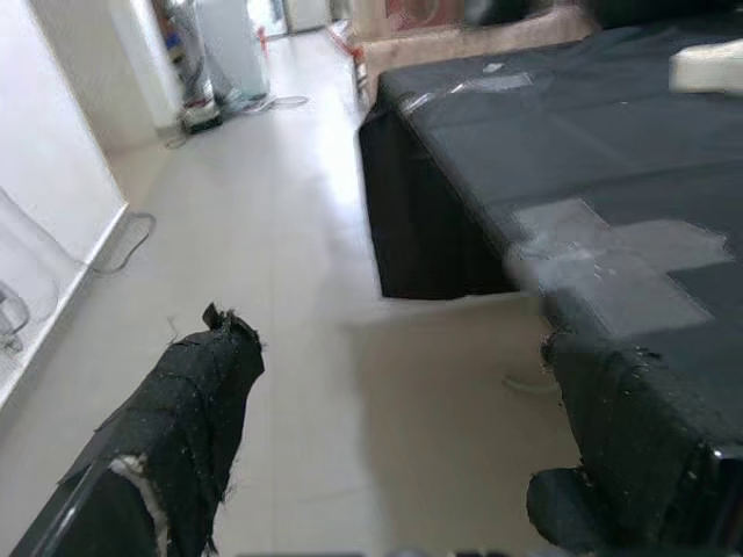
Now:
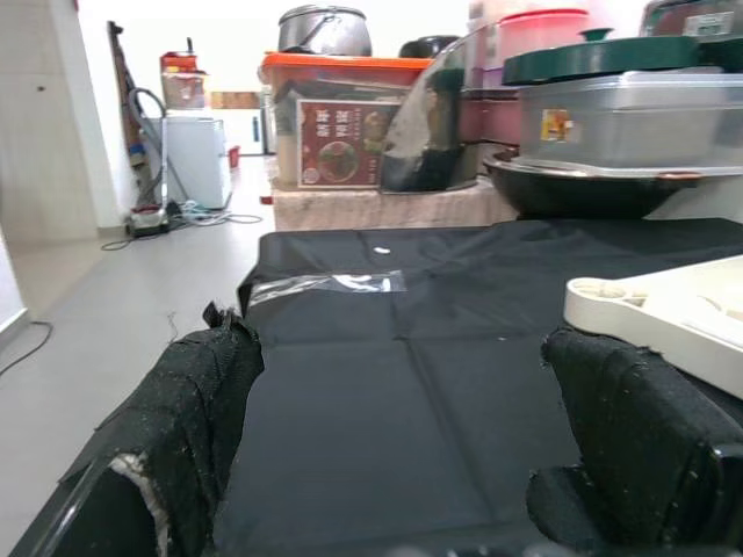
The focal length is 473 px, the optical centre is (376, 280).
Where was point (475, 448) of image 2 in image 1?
[635, 148]
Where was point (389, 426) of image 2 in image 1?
[569, 146]
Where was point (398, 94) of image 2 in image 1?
out of view
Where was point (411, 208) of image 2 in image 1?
[492, 42]
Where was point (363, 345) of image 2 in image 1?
[522, 115]
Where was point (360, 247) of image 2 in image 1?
[474, 66]
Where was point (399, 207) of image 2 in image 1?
[481, 42]
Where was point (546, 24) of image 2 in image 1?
out of view
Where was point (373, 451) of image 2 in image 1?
[566, 156]
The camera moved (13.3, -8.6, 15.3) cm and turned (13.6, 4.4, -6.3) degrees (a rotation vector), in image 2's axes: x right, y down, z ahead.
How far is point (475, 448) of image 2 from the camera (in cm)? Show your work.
Match in image 1: (635, 148)
Lens distortion: small
With the camera's turn undone = (635, 148) rotated by (-13.6, -4.4, 6.3) degrees = (589, 291)
Disparity in y = 291 - 448 = -157 px
Pixels from centre = 291 - 280 = 11 px
Depth = (focal length * move down - pixels from centre * move ahead) / disparity = (473 * (-8.6) - 11 * 15.3) / (-157) = (-4067.8 - 168.3) / (-157) = -4236.1 / (-157) = 27.0 cm
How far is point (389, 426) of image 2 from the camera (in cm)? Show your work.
Match in image 1: (569, 146)
Lens distortion: small
With the camera's turn undone = (569, 146) rotated by (-13.6, -4.4, 6.3) degrees = (529, 282)
Disparity in y = 282 - 426 = -144 px
Pixels from centre = 282 - 280 = 2 px
Depth = (focal length * move down - pixels from centre * move ahead) / disparity = (473 * (-8.6) - 2 * 15.3) / (-144) = (-4067.8 - 30.6) / (-144) = -4098.4 / (-144) = 28.5 cm
